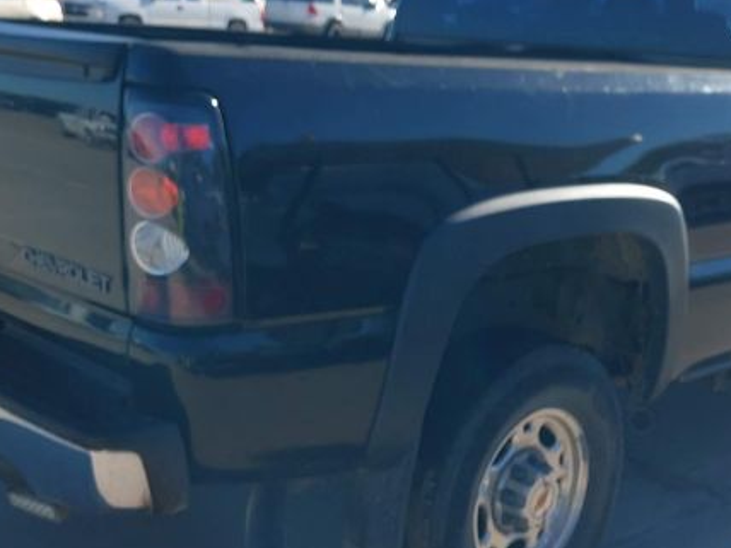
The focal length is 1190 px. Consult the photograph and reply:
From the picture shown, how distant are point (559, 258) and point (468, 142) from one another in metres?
0.51

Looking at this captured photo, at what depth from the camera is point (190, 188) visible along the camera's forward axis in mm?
2355

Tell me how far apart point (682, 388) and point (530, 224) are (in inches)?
117

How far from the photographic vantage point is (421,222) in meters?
2.65

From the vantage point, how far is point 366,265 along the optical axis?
256cm

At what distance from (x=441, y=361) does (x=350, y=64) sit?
30.4 inches

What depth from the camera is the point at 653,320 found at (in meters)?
3.40

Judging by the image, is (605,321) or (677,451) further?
(677,451)

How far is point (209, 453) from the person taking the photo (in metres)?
2.49

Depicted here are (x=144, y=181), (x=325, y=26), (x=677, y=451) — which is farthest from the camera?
(x=325, y=26)

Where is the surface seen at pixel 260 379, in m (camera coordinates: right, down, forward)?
(-0.21, 0.22, 2.48)

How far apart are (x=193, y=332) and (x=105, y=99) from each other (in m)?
0.50

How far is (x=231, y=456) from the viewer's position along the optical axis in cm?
253

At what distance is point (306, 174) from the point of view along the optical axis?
2446mm

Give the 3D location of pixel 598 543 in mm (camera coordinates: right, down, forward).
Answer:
(699, 810, 3517)

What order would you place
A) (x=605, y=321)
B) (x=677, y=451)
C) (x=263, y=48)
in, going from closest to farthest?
(x=263, y=48) < (x=605, y=321) < (x=677, y=451)

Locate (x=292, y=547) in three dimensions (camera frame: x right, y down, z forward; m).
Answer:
(-0.23, 0.88, 3.87)

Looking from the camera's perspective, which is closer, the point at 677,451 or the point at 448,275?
the point at 448,275

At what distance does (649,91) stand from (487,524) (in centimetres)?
126

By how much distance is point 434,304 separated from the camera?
2.68 metres

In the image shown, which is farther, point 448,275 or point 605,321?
point 605,321

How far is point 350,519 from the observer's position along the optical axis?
308 centimetres

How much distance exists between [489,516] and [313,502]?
3.56 feet
